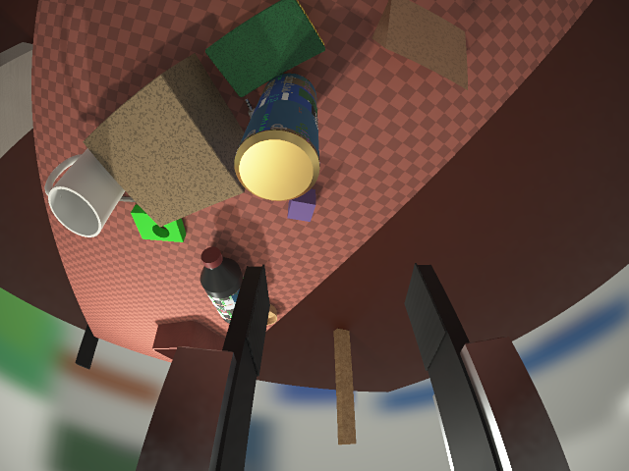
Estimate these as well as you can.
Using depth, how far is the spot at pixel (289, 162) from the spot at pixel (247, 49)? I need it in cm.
12.2
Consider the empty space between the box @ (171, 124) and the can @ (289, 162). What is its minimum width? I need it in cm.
3.5
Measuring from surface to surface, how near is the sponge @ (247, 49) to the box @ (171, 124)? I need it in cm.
2.1
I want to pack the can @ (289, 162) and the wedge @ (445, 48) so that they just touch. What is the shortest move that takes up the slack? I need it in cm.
7.2
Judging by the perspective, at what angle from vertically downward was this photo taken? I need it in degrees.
48
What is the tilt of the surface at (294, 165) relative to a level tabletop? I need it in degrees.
0
